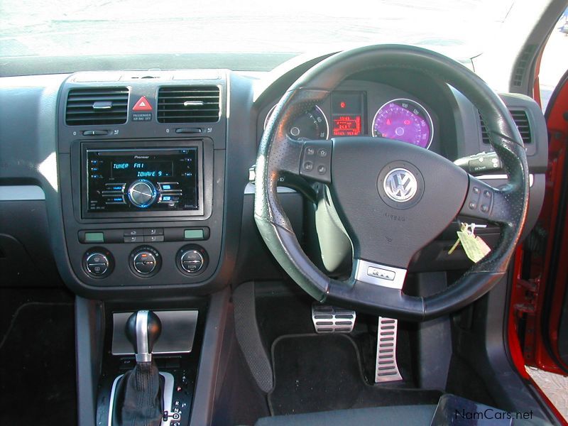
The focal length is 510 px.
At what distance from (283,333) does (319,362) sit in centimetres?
22

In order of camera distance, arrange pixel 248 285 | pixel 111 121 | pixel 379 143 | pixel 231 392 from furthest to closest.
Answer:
pixel 248 285, pixel 231 392, pixel 111 121, pixel 379 143

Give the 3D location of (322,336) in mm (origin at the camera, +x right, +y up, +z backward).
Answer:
(186, -596, -2457)

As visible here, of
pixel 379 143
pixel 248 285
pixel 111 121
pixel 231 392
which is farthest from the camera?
pixel 248 285

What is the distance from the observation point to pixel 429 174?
126 centimetres

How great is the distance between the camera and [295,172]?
1247mm

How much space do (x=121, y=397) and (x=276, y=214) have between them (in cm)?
88

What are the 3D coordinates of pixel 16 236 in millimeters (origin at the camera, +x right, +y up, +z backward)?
(-908, -81, -1736)

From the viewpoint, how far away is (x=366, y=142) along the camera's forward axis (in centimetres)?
126

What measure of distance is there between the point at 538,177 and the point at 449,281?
0.68 metres

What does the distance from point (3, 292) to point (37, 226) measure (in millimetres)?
693

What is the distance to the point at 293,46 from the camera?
2.15m

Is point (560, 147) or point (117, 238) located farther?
point (560, 147)

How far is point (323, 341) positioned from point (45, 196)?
141 cm

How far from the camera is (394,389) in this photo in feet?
7.41

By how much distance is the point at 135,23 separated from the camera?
2.30 metres

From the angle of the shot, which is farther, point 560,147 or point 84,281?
point 560,147

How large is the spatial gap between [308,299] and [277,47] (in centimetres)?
110

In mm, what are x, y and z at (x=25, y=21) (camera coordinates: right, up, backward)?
(-1184, 875, -2338)

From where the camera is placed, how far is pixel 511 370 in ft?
6.75

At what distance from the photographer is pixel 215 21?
2.29 m

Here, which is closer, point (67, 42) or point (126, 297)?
point (126, 297)

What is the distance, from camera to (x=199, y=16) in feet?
7.59
